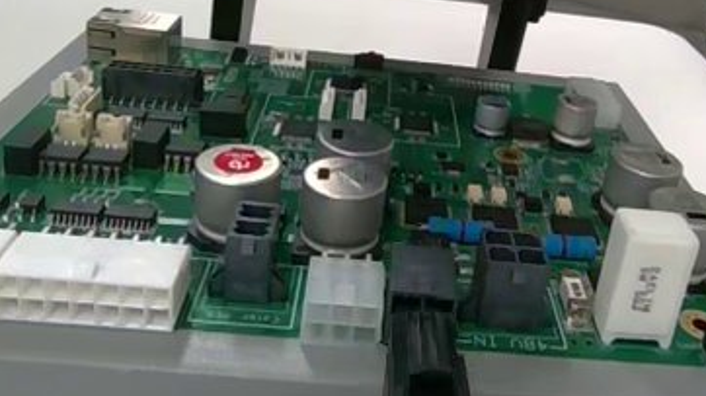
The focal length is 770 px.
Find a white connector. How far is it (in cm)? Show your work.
Location: (34, 277)
Edges: (85, 325), (91, 237)
Apparent span = √((91 - 85)² + (325 - 237)²) = 88 px
Actual span ≈ 1.6 cm
Depth = focal length · actual span / apparent span = 770 · 1.6 / 88 = 14.0 cm
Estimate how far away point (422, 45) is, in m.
0.742
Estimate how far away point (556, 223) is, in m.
0.184
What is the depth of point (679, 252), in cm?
14.1
